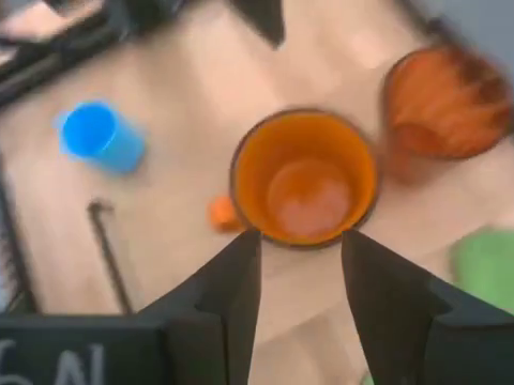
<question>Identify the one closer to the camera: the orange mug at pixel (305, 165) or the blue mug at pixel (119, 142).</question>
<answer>The orange mug.</answer>
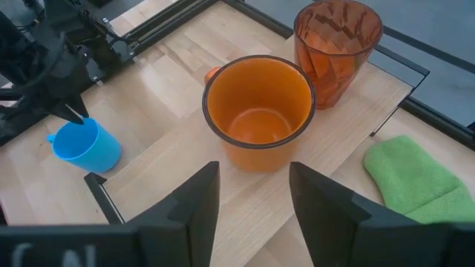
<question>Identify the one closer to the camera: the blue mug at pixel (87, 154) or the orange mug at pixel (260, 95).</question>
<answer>The orange mug.</answer>
